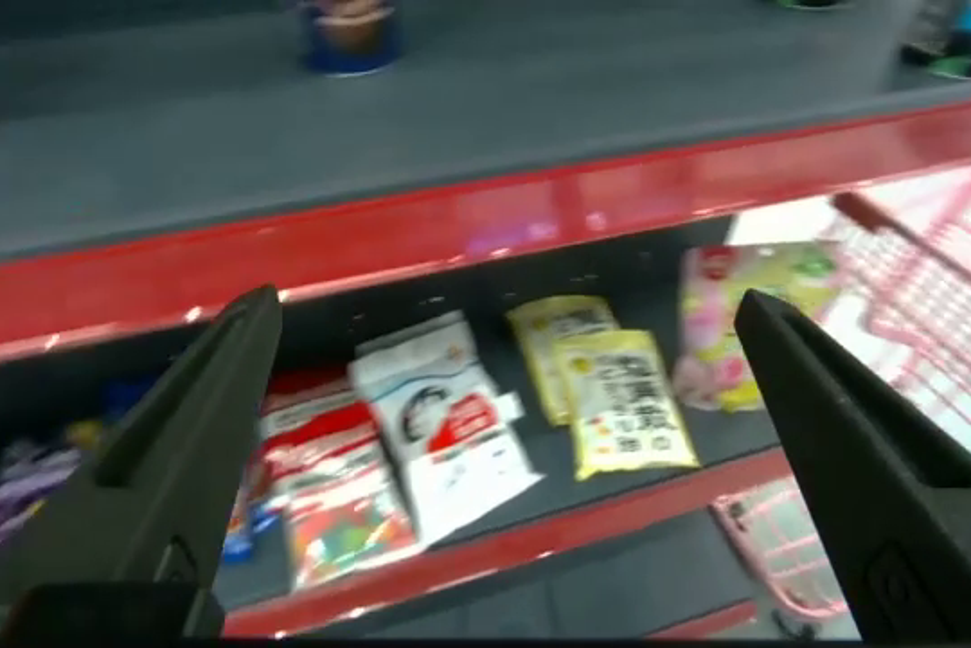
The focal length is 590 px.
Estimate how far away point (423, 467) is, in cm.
60.7
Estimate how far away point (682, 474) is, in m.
0.638
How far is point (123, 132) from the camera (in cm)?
33.7
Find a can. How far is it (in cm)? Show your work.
Location: (351, 26)
Opposite edges: (308, 37), (398, 37)
Apparent size = 398 - 308 = 90 px
Physical size: about 5.7 cm
Depth = focal length * physical size / apparent size = 590 * 5.7 / 90 = 37.4 cm
